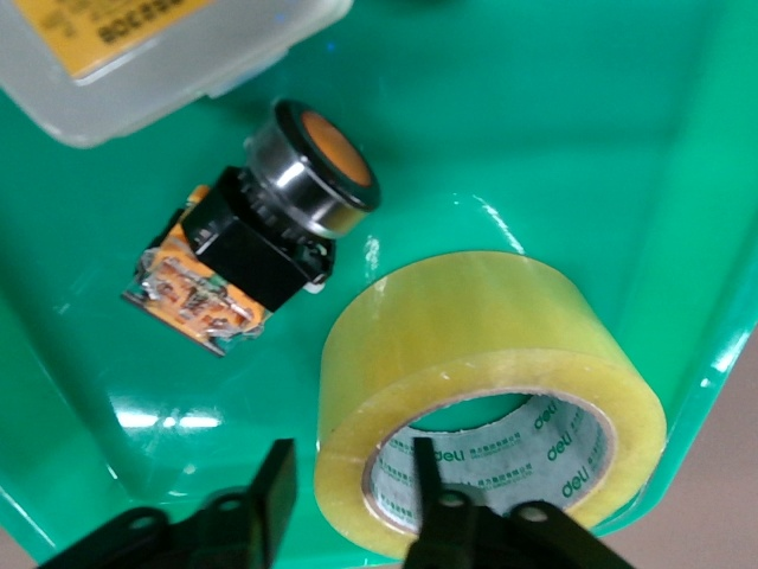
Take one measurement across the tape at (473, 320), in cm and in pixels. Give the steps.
Actual size ≈ 9.1 cm
Edge pixels: (319, 423), (637, 371)
Size in pixels = √((637 − 319)² + (423 − 371)²) = 322 px
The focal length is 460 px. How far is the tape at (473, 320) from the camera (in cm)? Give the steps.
Distance from the camera = focal length × actual size / size in pixels = 460 × 9.1 / 322 = 13.0 cm
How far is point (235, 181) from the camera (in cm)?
11.3
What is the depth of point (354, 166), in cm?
11.1
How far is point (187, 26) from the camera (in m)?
0.068
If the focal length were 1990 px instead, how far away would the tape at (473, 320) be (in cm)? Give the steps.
Distance from the camera = focal length × actual size / size in pixels = 1990 × 9.1 / 322 = 56.2 cm
